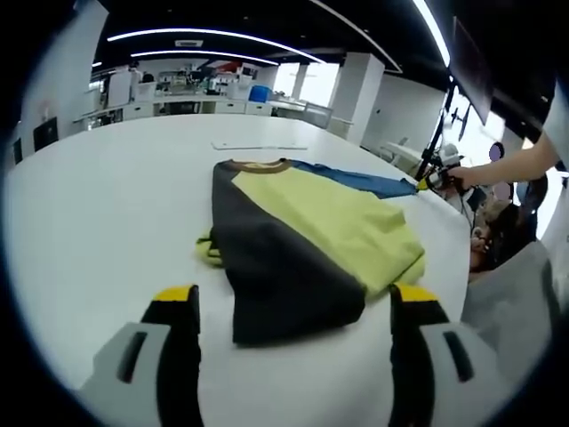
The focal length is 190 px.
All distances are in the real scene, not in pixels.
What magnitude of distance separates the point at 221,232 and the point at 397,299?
161mm

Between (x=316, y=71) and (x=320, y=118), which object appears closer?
(x=320, y=118)

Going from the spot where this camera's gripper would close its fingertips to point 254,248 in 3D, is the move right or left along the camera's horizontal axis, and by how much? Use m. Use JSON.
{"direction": "left", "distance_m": 0.032}

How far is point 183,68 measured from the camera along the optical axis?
4276 mm

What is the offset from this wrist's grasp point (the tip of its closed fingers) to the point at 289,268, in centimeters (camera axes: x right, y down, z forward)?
(-0.1, 0.0, 3.1)

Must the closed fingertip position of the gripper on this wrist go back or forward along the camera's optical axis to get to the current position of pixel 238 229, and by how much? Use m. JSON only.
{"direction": "forward", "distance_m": 0.057}

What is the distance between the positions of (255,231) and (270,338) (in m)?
0.101

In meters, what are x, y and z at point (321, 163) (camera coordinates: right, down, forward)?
(0.078, -0.127, 0.501)

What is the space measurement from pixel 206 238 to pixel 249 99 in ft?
8.837

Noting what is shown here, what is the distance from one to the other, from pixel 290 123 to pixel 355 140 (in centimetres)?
402.3

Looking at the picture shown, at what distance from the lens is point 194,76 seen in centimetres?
410.9

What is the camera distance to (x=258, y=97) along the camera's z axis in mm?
2299

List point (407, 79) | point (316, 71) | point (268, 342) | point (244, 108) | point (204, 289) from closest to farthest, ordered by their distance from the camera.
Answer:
point (268, 342) < point (204, 289) < point (244, 108) < point (407, 79) < point (316, 71)

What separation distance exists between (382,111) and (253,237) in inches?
230.13

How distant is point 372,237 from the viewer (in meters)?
0.226

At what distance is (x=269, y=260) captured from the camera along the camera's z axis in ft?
0.523

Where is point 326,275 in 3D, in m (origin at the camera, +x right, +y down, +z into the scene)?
(0.029, 0.056, 0.151)

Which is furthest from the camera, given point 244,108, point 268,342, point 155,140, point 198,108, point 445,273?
point 198,108

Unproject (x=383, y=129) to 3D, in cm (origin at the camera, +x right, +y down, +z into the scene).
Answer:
(263.2, -231.6, 462.9)

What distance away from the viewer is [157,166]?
0.964 ft

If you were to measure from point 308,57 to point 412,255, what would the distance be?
22.943ft

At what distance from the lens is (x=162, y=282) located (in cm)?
13.1

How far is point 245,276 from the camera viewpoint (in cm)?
14.7

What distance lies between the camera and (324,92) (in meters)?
5.186

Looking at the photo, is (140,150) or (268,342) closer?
(268,342)

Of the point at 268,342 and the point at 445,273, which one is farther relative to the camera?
the point at 445,273

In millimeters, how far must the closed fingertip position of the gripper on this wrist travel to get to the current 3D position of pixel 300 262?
36
